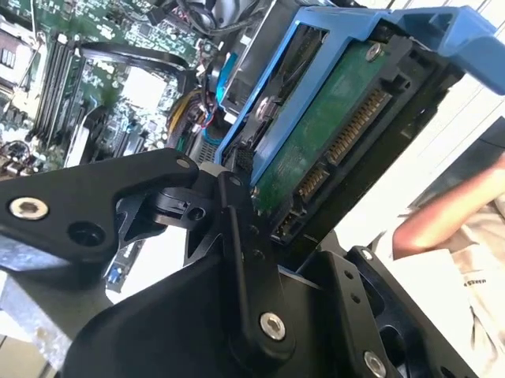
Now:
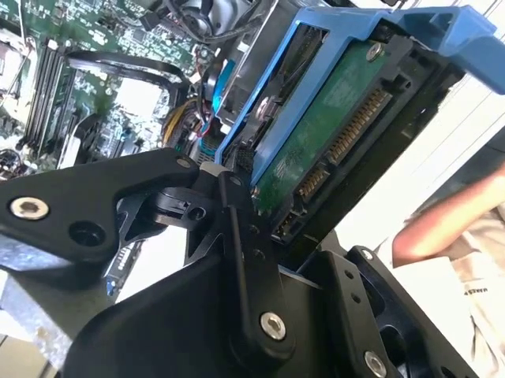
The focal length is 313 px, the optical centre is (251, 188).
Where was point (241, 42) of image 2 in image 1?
[244, 35]
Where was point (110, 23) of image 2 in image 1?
[118, 18]
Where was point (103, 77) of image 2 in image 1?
[110, 70]
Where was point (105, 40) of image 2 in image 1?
[112, 34]
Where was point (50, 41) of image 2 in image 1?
[60, 35]
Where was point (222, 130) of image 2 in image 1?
[225, 119]
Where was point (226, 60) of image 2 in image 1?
[229, 53]
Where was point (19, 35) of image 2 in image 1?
[30, 29]
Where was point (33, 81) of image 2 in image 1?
[43, 74]
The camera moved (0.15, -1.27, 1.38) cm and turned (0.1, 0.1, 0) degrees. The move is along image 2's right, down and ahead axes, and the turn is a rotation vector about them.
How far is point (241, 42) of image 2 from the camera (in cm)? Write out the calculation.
Same point in image 1: (244, 35)
Lens distortion: small
With the camera's turn undone = (244, 35) rotated by (-0.1, -0.1, 0) degrees = (243, 36)
Shift in y = 36 - 42 = -6 px, too small to triangulate
Depth by eye: about 28.0 cm
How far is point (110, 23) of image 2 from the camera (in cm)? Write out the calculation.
Same point in image 1: (118, 18)
Lens distortion: small
With the camera's turn undone = (118, 18) rotated by (-0.1, -0.1, 0) degrees = (117, 19)
Shift in x = 117 - 110 = 7 px, too small to triangulate
Depth by eye: about 34.2 cm
